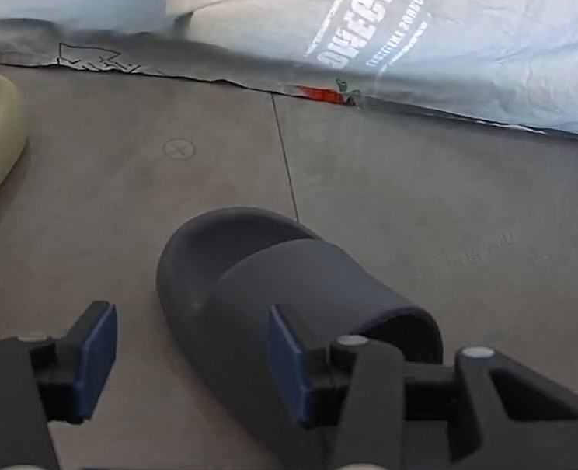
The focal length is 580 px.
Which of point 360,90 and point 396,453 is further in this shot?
point 360,90

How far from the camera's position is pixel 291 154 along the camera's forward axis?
17.79 inches

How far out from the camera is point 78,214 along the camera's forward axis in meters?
0.350

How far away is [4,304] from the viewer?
0.950ft

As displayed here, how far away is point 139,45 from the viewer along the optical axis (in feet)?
1.528

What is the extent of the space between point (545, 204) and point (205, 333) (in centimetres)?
39.1

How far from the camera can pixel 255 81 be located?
49.5 cm

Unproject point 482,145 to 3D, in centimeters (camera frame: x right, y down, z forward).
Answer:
(19.7, -8.5, 55.7)

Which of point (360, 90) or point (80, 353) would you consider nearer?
point (80, 353)

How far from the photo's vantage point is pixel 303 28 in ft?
1.568

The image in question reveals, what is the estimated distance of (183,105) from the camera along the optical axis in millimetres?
454

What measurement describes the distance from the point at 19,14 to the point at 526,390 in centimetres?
47.6

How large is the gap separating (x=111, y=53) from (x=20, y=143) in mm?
141

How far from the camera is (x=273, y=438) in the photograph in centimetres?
26.9

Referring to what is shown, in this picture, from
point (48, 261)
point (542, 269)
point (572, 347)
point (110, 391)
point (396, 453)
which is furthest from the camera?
point (542, 269)

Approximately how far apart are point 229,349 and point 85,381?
16.4 cm

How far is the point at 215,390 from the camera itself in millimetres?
286

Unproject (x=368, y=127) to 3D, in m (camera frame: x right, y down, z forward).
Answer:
(0.073, -0.095, 0.511)

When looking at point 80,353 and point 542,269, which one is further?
point 542,269

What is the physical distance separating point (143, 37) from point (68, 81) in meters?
0.080

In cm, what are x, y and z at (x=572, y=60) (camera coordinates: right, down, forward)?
(29.8, -16.8, 52.6)

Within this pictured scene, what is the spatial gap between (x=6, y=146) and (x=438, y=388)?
1.077ft

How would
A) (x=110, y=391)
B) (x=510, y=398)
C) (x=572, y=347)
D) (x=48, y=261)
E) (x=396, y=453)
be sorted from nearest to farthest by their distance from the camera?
(x=396, y=453) < (x=510, y=398) < (x=110, y=391) < (x=48, y=261) < (x=572, y=347)
